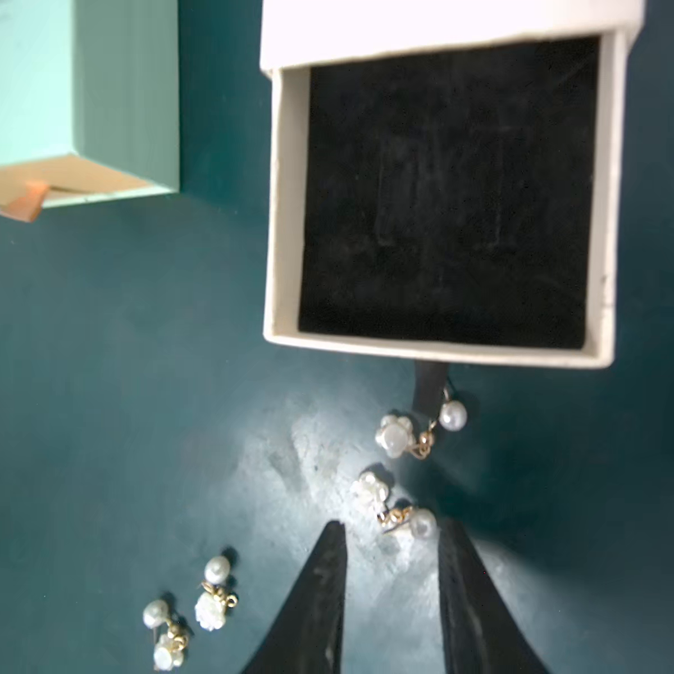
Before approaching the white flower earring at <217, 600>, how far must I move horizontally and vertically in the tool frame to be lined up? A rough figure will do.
6 centimetres to the left, 5 centimetres down.

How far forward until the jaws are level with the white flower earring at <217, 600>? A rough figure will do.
Approximately 2 centimetres.

